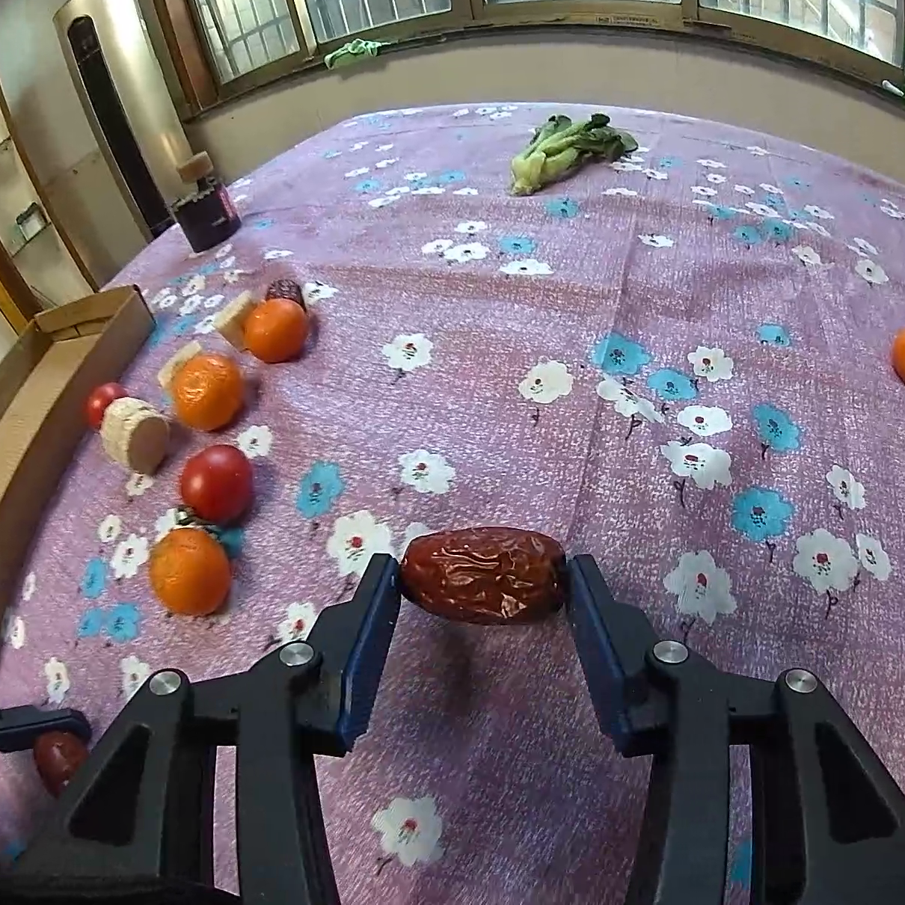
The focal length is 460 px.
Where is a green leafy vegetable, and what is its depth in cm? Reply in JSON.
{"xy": [561, 146], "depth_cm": 30.1}
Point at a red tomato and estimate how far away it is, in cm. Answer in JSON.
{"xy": [215, 477], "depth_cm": 15.0}
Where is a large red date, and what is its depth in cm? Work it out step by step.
Location: (482, 575)
Endpoints: (482, 527), (482, 624)
Apparent size = 624 - 527 = 97 px
Real size ≈ 2.4 cm
Distance = focal length · real size / apparent size = 460 · 2.4 / 97 = 11.4 cm
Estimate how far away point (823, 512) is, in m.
0.128
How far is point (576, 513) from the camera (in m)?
0.143
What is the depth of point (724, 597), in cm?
11.9
